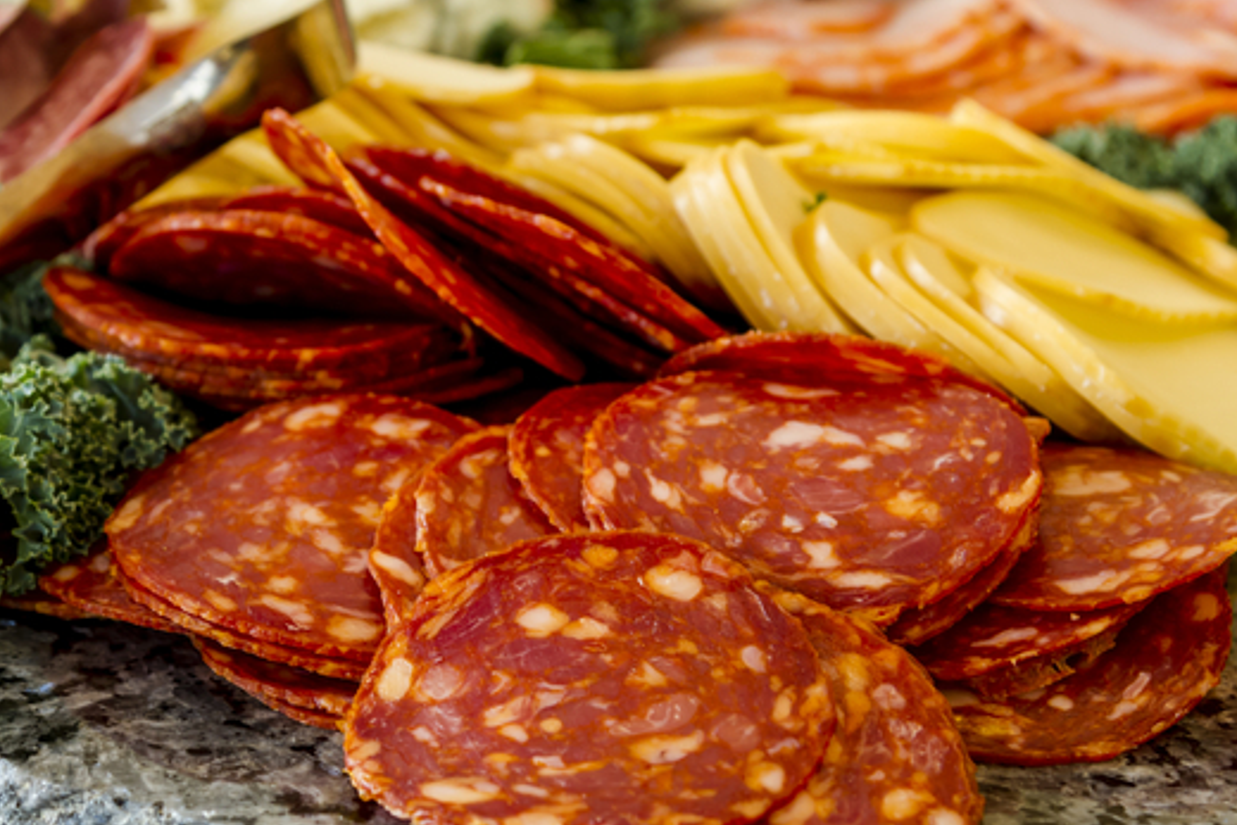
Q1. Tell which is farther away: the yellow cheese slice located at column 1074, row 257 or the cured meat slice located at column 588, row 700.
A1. the yellow cheese slice

